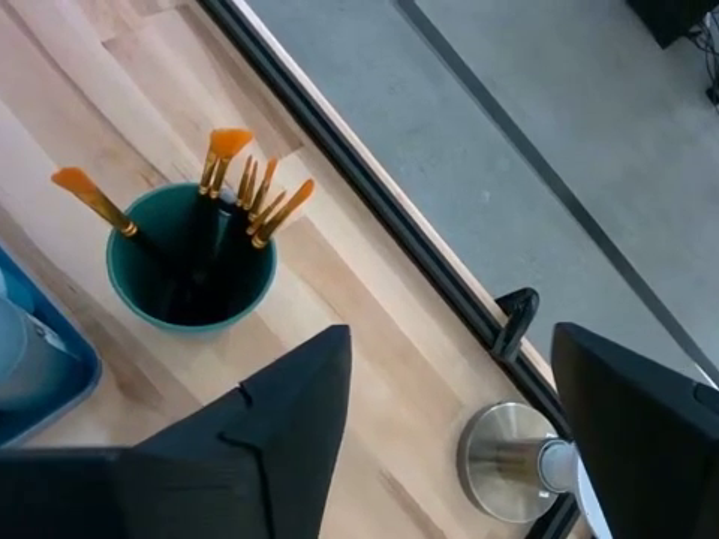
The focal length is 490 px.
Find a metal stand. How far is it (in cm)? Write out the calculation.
Pixel: (513, 460)
Opposite edges: (470, 421), (551, 502)
Size in the image = √((551 − 470)² + (502 − 421)²) = 115 px
True size ≈ 9.9 cm
Distance from the camera = focal length × true size ÷ size in the image = 490 × 9.9 ÷ 115 = 42.2 cm
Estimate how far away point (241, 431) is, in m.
0.062
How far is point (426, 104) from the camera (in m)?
1.634
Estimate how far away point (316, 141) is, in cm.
45.6
